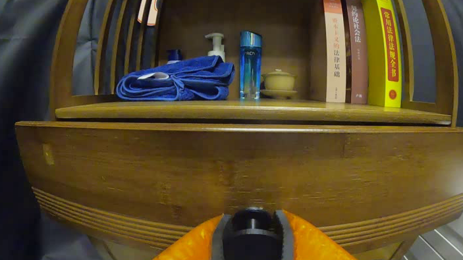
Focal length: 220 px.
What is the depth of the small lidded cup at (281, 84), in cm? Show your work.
Physical size: about 7.9 cm
Edge pixels: (262, 84), (294, 84)
Apparent size = 294 - 262 = 32 px
Distance from the camera = focal length * physical size / apparent size = 220 * 7.9 / 32 = 54.3 cm
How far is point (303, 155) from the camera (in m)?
0.153
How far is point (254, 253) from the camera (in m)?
0.110
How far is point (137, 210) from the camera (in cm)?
16.2
